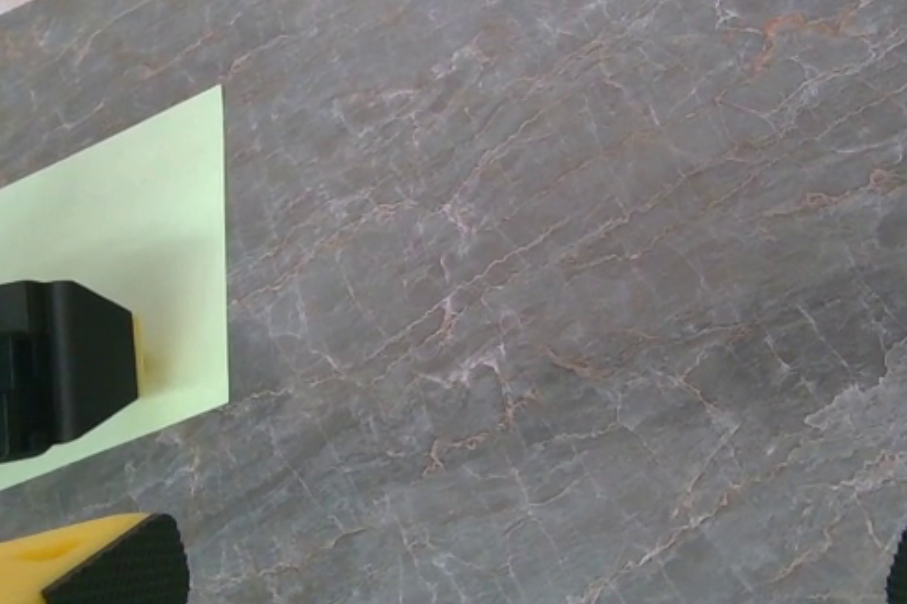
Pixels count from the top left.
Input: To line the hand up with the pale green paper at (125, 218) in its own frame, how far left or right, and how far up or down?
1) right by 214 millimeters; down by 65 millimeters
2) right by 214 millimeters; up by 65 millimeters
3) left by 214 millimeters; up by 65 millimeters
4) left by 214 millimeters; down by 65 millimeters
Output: 4) left by 214 millimeters; down by 65 millimeters
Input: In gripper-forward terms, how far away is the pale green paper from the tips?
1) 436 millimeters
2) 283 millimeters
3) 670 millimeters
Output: 2) 283 millimeters
